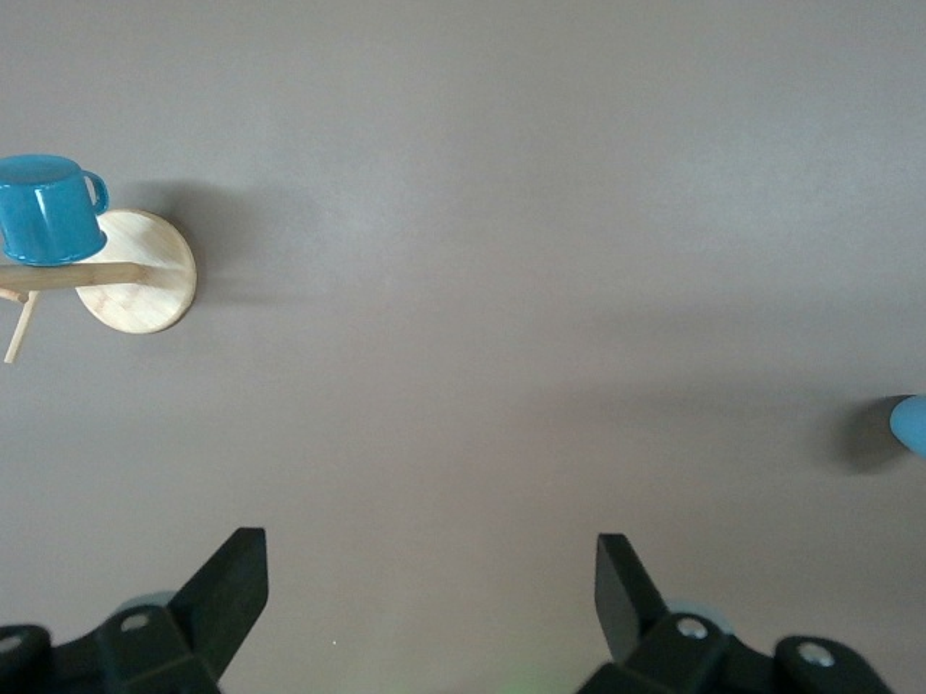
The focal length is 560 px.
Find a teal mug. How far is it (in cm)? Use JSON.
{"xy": [48, 208], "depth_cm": 44.3}
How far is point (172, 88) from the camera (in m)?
0.56
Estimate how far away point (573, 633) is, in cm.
65.7
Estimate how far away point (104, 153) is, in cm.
57.8
